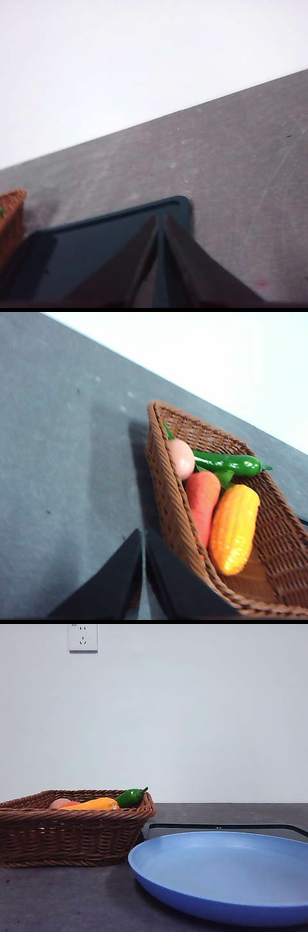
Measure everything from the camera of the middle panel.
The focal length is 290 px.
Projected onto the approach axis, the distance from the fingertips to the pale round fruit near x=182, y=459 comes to twenty-three centimetres.
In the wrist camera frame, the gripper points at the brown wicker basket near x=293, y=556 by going down.
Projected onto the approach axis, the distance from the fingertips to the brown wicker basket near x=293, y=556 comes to seventeen centimetres.
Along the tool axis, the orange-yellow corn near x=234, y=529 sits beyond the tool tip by fifteen centimetres.
